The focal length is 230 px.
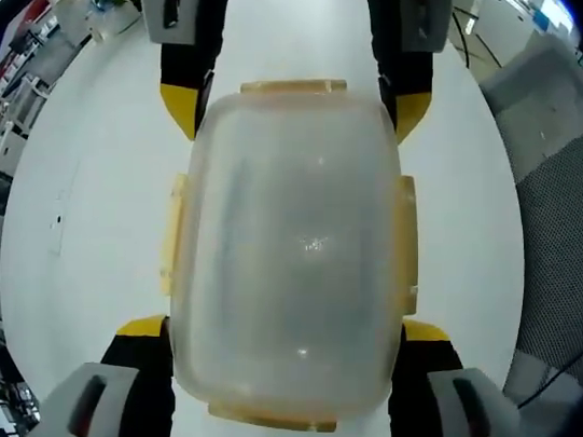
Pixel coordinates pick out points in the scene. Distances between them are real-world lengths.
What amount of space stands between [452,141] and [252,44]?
0.26 metres

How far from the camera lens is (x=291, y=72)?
0.681 feet

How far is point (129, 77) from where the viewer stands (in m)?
0.26

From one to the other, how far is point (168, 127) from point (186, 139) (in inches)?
1.45

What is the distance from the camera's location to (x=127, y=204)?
0.633 feet

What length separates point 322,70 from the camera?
0.20 meters

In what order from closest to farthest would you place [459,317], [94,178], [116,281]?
[459,317] → [116,281] → [94,178]

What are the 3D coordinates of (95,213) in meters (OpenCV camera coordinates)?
(-0.233, -0.005, 0.198)

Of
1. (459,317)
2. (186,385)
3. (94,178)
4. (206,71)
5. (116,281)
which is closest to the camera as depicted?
(206,71)

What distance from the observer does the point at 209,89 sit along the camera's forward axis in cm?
9.6

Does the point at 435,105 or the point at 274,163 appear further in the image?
the point at 435,105

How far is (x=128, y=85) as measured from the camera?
0.25 metres

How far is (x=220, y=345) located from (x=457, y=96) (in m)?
0.33

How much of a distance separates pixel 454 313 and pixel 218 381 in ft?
0.59

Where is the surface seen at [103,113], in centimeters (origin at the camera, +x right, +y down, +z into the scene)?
(-29.8, -16.6, 24.3)

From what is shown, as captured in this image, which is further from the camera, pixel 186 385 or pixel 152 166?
pixel 152 166

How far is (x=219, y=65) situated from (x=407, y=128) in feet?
0.79

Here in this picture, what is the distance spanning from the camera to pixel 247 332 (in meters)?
0.12

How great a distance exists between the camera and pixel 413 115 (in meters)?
0.09

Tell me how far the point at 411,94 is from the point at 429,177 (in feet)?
0.36

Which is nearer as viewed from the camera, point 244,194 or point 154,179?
point 244,194

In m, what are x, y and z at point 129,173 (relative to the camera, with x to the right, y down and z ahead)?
(-0.177, -0.049, 0.202)

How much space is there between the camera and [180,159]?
7.72 inches
